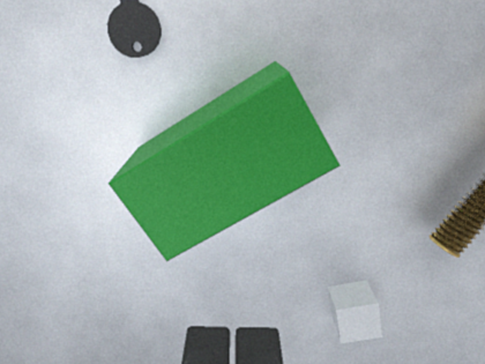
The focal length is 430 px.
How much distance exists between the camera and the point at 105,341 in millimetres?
232

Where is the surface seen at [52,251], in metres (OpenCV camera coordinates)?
(-0.096, 0.035, 0.213)

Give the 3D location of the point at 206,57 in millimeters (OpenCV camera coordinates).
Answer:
(-16, -53, 184)

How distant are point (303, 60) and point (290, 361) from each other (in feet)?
0.526

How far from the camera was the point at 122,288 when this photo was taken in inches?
8.71

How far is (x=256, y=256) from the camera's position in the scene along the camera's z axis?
21.6 centimetres

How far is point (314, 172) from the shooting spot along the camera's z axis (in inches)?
5.80

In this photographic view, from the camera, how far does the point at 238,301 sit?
8.84 inches

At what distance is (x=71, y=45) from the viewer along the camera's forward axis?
0.595 ft

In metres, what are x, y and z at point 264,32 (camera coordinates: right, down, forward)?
(0.009, -0.062, 0.181)

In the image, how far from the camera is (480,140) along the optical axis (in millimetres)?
198

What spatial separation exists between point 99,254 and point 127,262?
0.014m

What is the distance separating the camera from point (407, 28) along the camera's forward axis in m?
0.182

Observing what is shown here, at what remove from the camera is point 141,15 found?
175 mm
